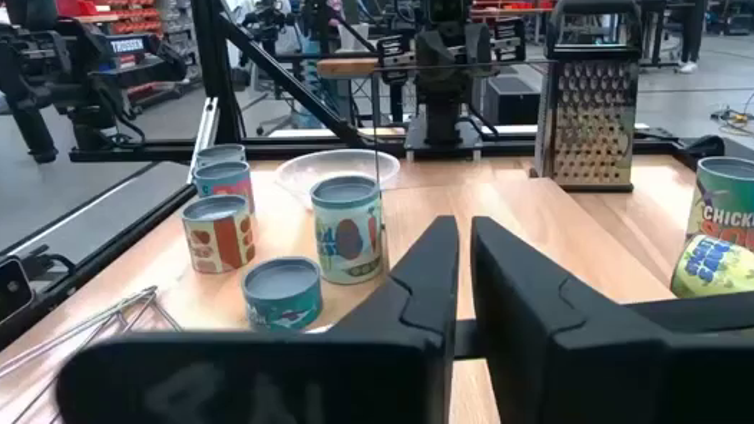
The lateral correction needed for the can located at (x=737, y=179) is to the right.
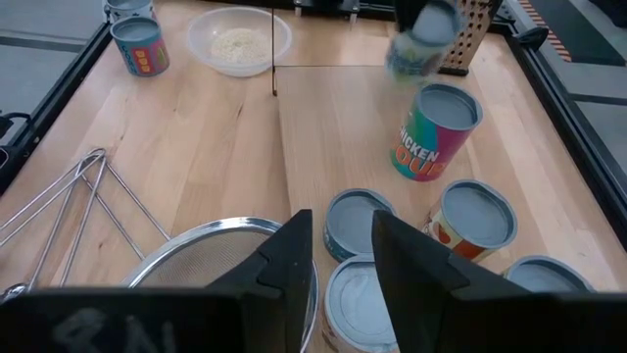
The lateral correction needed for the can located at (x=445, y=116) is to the right.
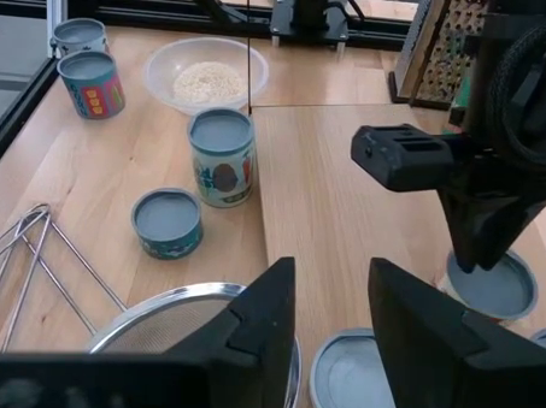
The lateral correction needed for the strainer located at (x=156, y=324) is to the left.
